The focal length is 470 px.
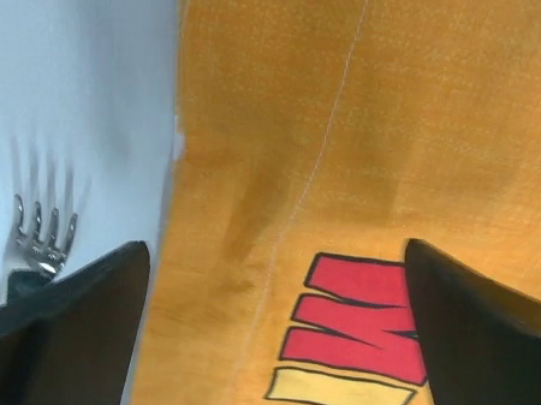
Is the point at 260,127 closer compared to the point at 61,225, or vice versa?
the point at 260,127

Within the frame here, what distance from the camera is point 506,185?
0.529 feet

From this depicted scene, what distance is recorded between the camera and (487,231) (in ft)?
0.570

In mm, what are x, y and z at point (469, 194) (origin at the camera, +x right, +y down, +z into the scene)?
(70, -3, 164)

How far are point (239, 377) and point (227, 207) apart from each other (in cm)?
10.8

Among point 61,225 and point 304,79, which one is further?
point 61,225

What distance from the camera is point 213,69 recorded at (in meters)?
0.145

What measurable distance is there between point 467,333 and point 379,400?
162mm

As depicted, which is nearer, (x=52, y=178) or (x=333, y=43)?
(x=333, y=43)

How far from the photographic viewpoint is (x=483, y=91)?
14.2 centimetres

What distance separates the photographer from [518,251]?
0.179 metres

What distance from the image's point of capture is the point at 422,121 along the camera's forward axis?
149 mm

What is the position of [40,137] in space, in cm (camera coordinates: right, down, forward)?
(-8.2, -2.3, 16.6)

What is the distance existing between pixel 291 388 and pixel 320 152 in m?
0.140

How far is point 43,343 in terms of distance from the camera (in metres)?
0.084

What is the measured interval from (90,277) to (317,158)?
0.083 metres

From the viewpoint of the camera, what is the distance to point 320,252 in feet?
0.607

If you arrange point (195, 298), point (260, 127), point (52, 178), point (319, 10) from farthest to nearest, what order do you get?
point (195, 298)
point (52, 178)
point (260, 127)
point (319, 10)

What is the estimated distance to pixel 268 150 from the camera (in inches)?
6.27

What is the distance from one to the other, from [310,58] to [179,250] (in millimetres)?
93

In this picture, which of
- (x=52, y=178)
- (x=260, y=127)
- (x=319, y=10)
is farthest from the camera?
(x=52, y=178)

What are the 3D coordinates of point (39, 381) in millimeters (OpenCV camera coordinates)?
(-41, 31, 83)

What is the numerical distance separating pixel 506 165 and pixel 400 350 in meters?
0.104
